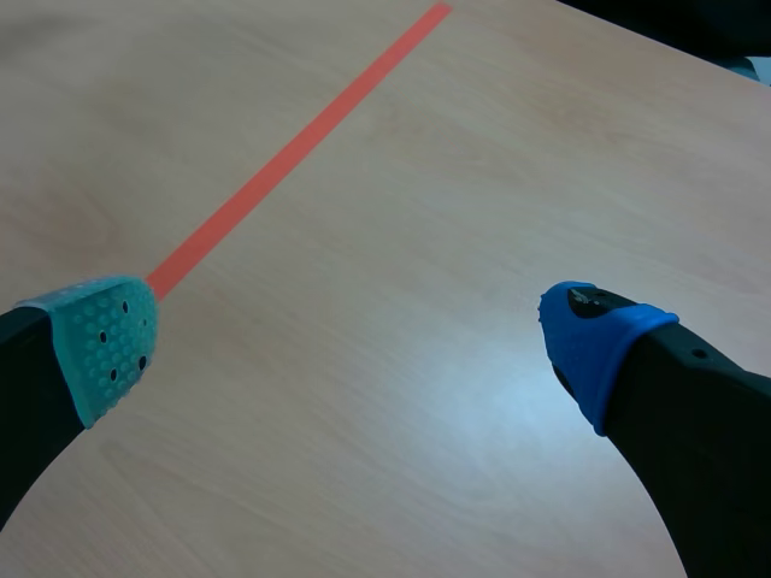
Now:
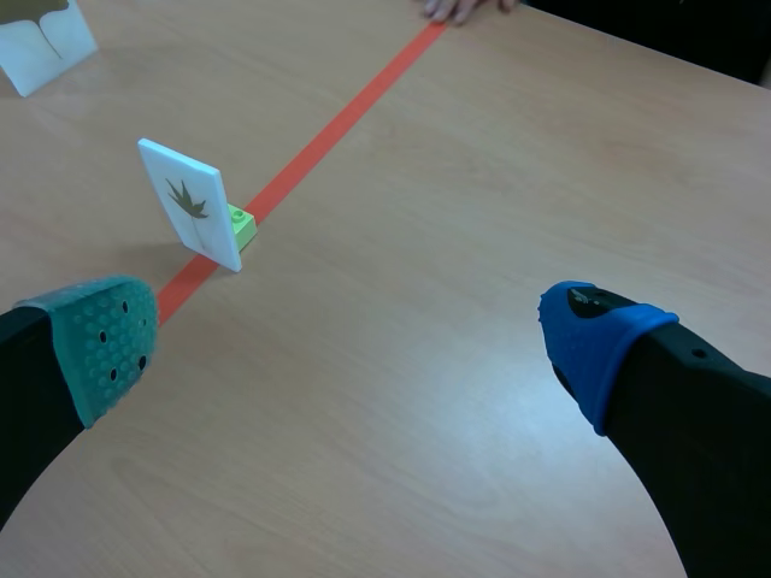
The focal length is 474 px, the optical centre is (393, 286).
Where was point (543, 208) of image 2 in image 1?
[546, 199]
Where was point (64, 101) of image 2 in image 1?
[53, 70]
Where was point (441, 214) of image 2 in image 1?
[443, 202]
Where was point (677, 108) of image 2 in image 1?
[681, 103]
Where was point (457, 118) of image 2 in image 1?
[460, 104]
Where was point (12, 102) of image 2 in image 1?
out of view
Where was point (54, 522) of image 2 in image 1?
[42, 505]
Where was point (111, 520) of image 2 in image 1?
[101, 505]
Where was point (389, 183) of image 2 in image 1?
[391, 168]
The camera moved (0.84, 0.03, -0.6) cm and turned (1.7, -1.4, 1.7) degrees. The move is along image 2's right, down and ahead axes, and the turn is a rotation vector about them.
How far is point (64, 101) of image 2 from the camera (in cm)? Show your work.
In image 1: (53, 70)
Lens distortion: small
Corrected for the turn = (53, 70) rotated by (-1.7, 1.4, -1.7) degrees = (68, 100)
Parallax in x = 68 - 64 = 4 px, too small to triangulate
Estimated depth ~ 42.8 cm
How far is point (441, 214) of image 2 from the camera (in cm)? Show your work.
In image 1: (443, 202)
Lens distortion: small
Corrected for the turn = (443, 202) rotated by (-1.7, 1.4, -1.7) degrees = (452, 215)
Parallax in x = 452 - 441 = 11 px
Pixels from centre = 452 - 393 = 59 px
Depth = (focal length * move right - pixels from centre * move ahead) / parallax = (474 * 0.84 - 59 * (-0.6)) / 11 = (398.16 - (-35.4)) / 11 = 433.56 / 11 = 39.4 cm
